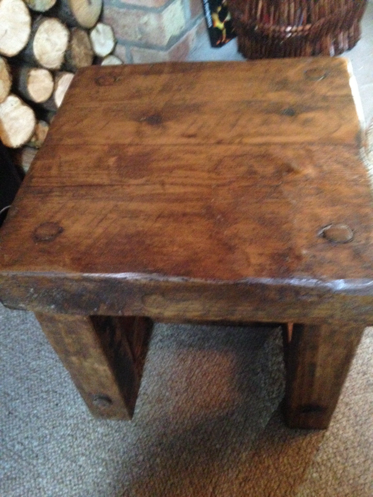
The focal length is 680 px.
- distance the red brick at pixel column 168, row 54 and the table leg at pixel column 101, row 358
Answer in cm.
- About 86 cm.
- In this image, is the red brick at pixel column 168, row 54 over 80 cm away from the camera?
- yes
- When you look at this picture and think about how far things are from the camera, which would you say is nearer, the table leg at pixel column 101, row 358 or the cut log end at pixel column 50, row 43?
- Pretty sure it's the table leg.
- Distance of point column 125, row 78 from camera < 200 cm?
- yes
